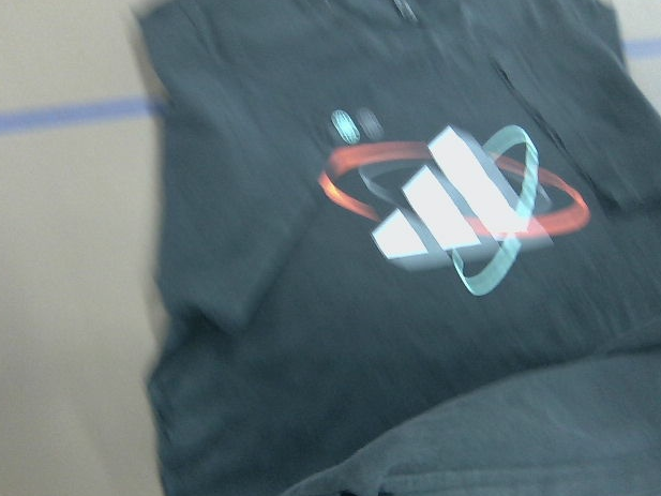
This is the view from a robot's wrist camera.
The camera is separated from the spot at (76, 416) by 32 centimeters.
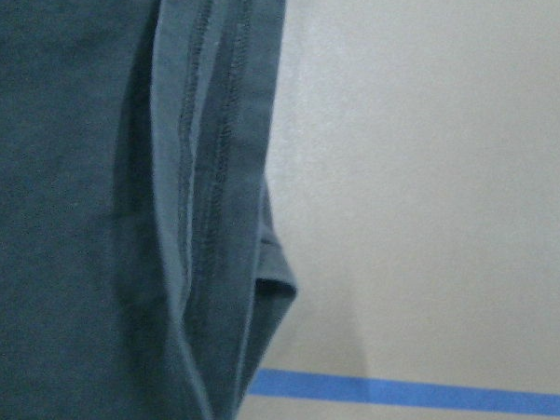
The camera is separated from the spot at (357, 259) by 19 centimeters.
